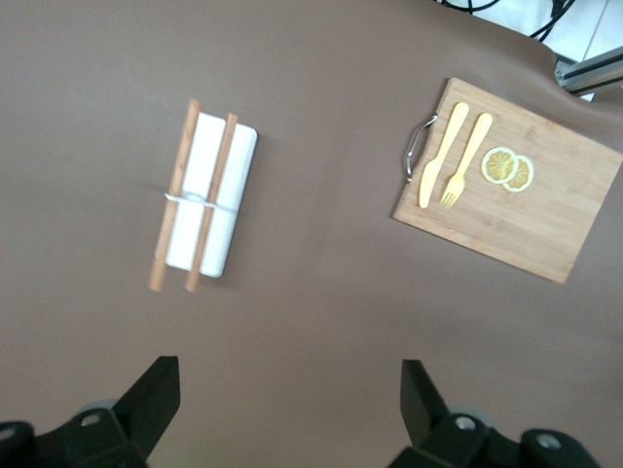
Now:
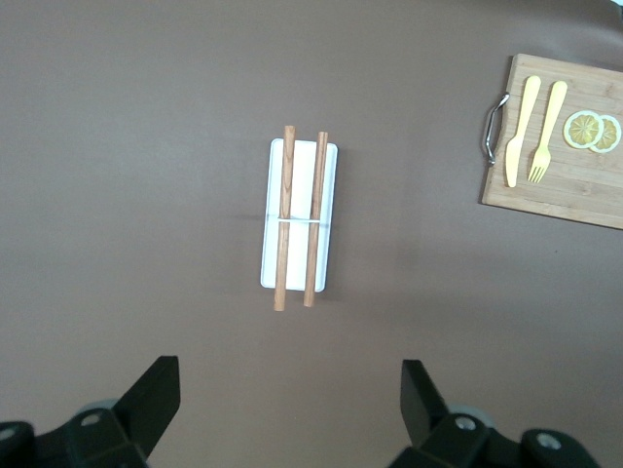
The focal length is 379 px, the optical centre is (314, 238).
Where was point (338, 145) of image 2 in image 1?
[258, 131]
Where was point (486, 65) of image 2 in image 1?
[421, 82]
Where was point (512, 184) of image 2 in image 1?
[423, 205]
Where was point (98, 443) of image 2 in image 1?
on the gripper
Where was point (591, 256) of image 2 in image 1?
[485, 288]
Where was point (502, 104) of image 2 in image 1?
[429, 124]
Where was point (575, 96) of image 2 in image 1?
[498, 131]
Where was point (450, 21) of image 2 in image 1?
[394, 29]
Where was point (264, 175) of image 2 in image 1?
[176, 147]
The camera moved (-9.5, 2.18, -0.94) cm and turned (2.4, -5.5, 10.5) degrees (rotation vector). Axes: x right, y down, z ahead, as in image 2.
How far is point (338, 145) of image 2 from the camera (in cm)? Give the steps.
In image 1: (258, 131)
Lens distortion: small
With the camera's turn undone = (258, 131) rotated by (-2.4, 5.5, -10.5) degrees = (278, 157)
Shift in x = 278 - 338 = -60 px
Pixels from centre = 278 - 314 = -36 px
Depth = (focal length × move right - pixels from centre × move ahead) / shift = (379 × (-9.5) - (-36) × (-0.94)) / (-60) = (-3600.5 - 33.84) / (-60) = -3634.34 / (-60) = 60.6 cm
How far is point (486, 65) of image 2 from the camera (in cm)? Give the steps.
In image 1: (421, 82)
Lens distortion: small
With the camera's turn undone = (421, 82) rotated by (-2.4, 5.5, -10.5) degrees = (429, 76)
Shift in x = 429 - 486 = -57 px
Pixels from centre = 429 - 314 = 115 px
Depth = (focal length × move right - pixels from centre × move ahead) / shift = (379 × (-9.5) - 115 × (-0.94)) / (-57) = (-3600.5 - (-108.1)) / (-57) = -3492.4 / (-57) = 61.3 cm
